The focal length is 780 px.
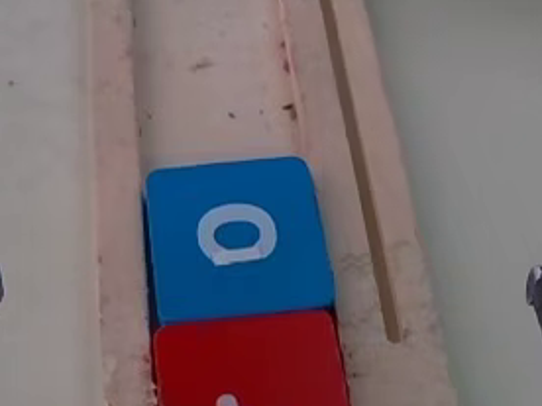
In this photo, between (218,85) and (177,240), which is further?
(218,85)

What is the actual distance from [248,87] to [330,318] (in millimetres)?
56

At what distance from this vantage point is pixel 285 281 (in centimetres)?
13.4

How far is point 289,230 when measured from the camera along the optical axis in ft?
0.456

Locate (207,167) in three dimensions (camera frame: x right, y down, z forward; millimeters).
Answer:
(-12, -7, 144)

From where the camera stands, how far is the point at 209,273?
0.134 metres

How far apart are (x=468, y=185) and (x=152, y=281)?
64 mm

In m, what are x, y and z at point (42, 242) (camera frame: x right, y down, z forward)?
(-0.043, 0.007, 0.143)

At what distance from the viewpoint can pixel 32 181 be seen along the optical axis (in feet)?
0.488

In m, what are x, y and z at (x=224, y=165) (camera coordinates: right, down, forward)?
(-0.009, -0.007, 0.145)

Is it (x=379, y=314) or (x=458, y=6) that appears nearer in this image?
(x=379, y=314)

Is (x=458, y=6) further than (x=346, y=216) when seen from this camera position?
Yes

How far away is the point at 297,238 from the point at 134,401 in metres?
0.040

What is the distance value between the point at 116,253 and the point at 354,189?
0.152ft

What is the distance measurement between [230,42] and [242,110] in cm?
1.9

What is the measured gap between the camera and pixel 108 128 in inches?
6.12

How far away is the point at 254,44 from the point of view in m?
0.169

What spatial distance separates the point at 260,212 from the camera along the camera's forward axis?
0.461 ft

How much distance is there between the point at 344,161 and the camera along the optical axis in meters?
0.153

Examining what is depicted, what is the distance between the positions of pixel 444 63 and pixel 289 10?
0.035m

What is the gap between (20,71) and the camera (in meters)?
0.161
